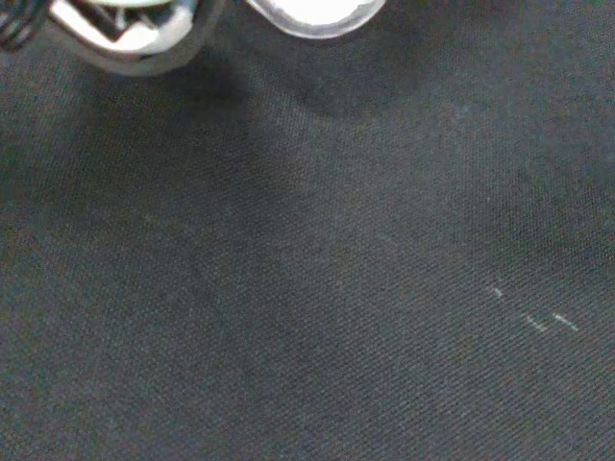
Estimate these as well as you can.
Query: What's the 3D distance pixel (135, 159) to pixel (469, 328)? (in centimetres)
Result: Around 7.2 cm, point to point.
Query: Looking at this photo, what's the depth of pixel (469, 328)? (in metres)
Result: I'd say 0.111 m.
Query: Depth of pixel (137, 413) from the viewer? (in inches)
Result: The camera is 3.8 in from pixel (137, 413).
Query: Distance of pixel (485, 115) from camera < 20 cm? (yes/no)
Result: yes
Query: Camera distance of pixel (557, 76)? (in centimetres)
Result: Looks like 13.9 cm.
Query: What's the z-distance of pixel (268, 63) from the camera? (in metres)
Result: 0.128 m from the camera.
